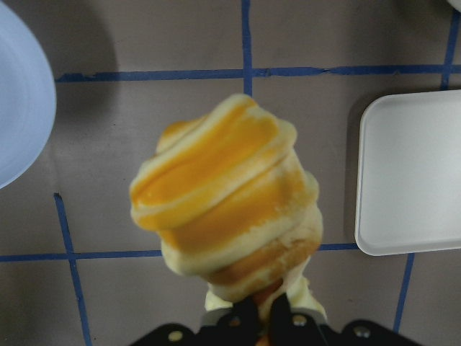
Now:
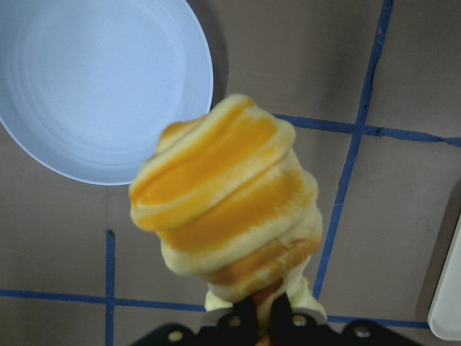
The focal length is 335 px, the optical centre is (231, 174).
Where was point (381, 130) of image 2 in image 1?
[268, 70]
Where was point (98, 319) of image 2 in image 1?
[65, 274]
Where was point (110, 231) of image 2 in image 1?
[57, 194]
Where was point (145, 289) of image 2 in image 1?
[99, 242]
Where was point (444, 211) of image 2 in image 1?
[345, 137]
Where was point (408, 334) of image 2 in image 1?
[342, 256]
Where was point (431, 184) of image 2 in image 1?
[327, 113]
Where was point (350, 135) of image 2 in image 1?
[242, 79]
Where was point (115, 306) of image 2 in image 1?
[77, 260]
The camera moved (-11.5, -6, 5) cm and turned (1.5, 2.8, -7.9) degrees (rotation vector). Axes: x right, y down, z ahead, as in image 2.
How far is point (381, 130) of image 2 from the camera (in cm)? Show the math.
Same point in image 1: (268, 70)
Lens distortion: small
Without the rotation = (268, 70) rotated by (-1.5, -2.8, 7.9) degrees = (264, 85)
Shift in x = 264 - 381 = -117 px
Pixels from centre = 264 - 231 = 33 px
Depth = (focal length × move right - pixels from centre × move ahead) / shift = (335 × (-11.5) - 33 × 5) / (-117) = (-3852.5 - 165) / (-117) = -4017.5 / (-117) = 34.3 cm
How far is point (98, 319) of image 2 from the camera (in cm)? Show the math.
Same point in image 1: (65, 274)
Lens distortion: small
Without the rotation = (65, 274) rotated by (-1.5, -2.8, 7.9) degrees = (29, 261)
Shift in x = 29 - 98 = -69 px
Pixels from centre = 29 - 231 = -202 px
Depth = (focal length × move right - pixels from centre × move ahead) / shift = (335 × (-11.5) - (-202) × 5) / (-69) = (-3852.5 - (-1010)) / (-69) = -2842.5 / (-69) = 41.2 cm
